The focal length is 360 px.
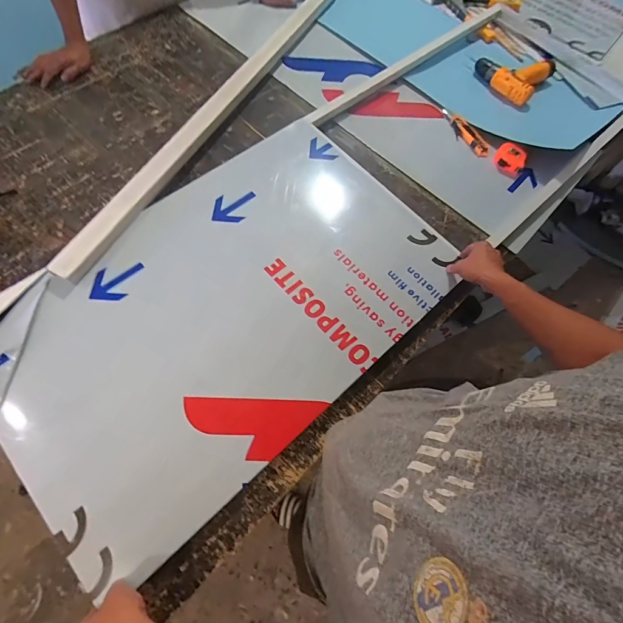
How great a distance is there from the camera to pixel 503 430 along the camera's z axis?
269 millimetres

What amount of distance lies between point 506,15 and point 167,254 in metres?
1.307

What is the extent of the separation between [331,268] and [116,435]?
0.494m

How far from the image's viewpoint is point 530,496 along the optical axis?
0.740ft

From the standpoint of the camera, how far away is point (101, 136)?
88.5 centimetres

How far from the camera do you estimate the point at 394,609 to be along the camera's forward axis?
0.796 ft

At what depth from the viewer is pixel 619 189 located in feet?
6.502

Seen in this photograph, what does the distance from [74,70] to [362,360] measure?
107.5 cm

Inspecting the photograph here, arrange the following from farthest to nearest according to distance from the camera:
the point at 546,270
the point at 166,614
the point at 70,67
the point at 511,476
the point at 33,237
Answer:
the point at 546,270 > the point at 70,67 > the point at 33,237 > the point at 166,614 > the point at 511,476

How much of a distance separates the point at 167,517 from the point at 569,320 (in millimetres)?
680

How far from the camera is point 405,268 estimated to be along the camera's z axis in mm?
752

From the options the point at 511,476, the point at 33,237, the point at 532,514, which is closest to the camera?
the point at 532,514

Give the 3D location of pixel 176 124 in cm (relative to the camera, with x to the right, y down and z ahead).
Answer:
(-35.0, -48.5, 92.3)

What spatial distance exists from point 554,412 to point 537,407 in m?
0.018

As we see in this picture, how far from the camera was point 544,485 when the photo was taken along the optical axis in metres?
0.221

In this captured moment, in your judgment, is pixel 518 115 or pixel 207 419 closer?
pixel 207 419

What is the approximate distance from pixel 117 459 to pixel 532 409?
1.991 ft

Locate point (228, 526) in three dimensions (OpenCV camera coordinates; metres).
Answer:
(-0.134, 0.345, 0.573)

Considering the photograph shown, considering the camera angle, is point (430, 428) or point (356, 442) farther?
point (356, 442)

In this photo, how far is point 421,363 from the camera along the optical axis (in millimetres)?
1622

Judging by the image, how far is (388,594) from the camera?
25.5 centimetres

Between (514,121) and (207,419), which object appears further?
(514,121)

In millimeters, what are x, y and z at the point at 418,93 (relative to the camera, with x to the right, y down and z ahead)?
(309, -629, 1027)
